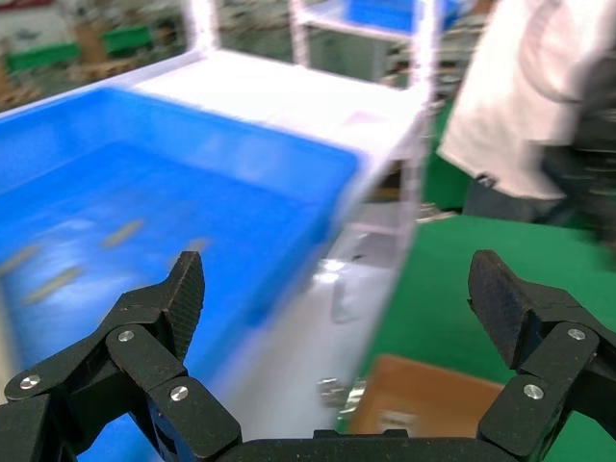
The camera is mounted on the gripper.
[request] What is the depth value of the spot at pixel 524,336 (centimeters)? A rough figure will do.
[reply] 12 centimeters
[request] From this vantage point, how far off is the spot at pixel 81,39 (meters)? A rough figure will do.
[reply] 3.36 meters
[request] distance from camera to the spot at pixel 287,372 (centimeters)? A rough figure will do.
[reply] 77 centimeters
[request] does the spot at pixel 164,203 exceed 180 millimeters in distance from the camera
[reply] Yes
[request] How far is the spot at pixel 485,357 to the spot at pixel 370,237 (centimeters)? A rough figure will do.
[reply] 154 centimeters
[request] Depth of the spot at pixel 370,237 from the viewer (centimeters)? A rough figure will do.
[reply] 216 centimeters
